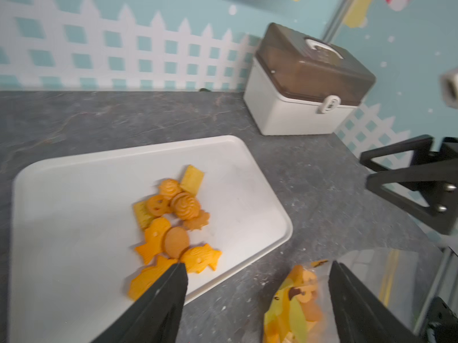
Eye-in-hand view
### Want the brown lid farther from the image centre? Push it from which side, left or right?
left

### From the camera's view, which side of the gripper is the brown lid not on, right or left?
left

### Say someone nudges the ziploc bag at (298, 318) straight toward the middle of the picture. Would it slide right or left?
left

### Where should a text box go to avoid covering the ziploc bag at (298, 318), right or left?
left

